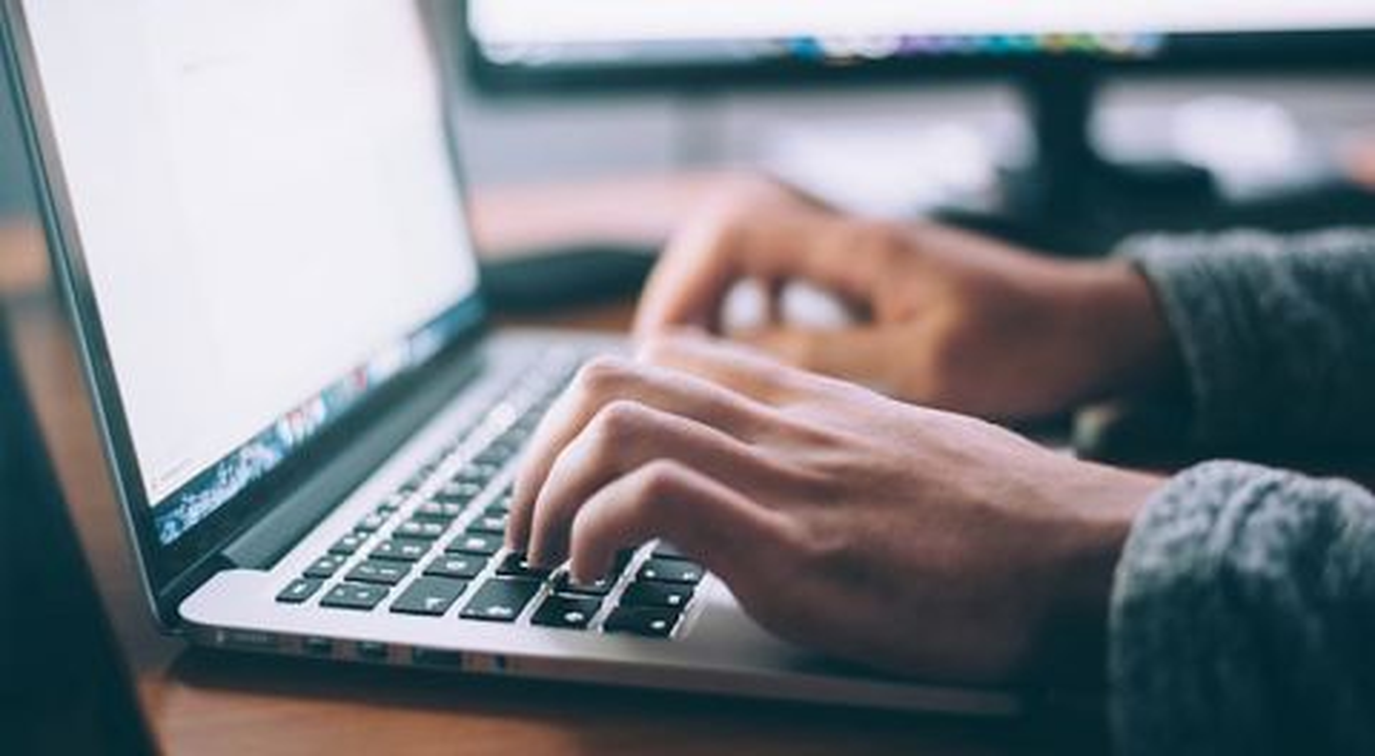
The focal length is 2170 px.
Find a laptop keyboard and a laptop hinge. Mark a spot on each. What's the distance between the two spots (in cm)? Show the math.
Laptop keyboard: at (471, 554), depth ≈ 63.5 cm
Laptop hinge: at (348, 471), depth ≈ 70.9 cm
Difference across the image ≈ 5.2 cm
Depth difference = 70.9 - 63.5 = 7.4 cm
Distance = √(difference across the image² + depth difference²) = √(5.2² + 7.4²) = 9.0 cm
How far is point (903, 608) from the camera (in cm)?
56.9
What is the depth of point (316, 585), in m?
0.620
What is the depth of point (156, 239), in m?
0.634
